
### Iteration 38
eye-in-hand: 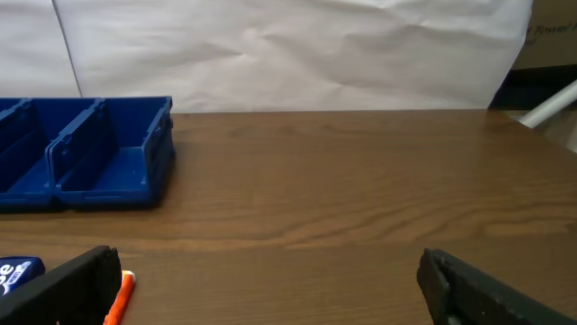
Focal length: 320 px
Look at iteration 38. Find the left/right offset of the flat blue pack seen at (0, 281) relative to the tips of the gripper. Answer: 21.3 cm to the left

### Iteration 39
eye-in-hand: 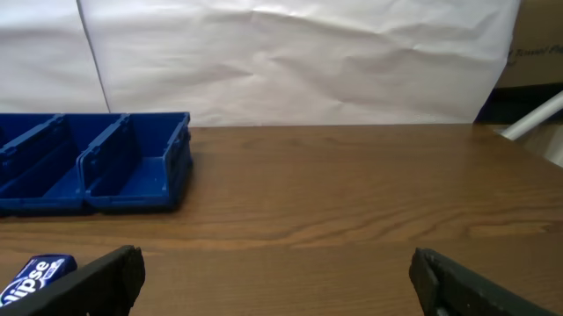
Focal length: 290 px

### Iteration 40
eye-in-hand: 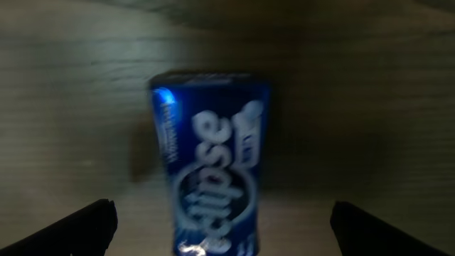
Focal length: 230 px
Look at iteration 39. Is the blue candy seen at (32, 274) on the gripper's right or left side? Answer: left
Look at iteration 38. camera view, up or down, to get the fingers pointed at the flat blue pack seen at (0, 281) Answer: down
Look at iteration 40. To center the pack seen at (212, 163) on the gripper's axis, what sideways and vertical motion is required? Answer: 0.5 cm to the left, 2.6 cm up
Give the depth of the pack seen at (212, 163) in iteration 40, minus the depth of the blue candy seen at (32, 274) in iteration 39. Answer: -17.0 cm
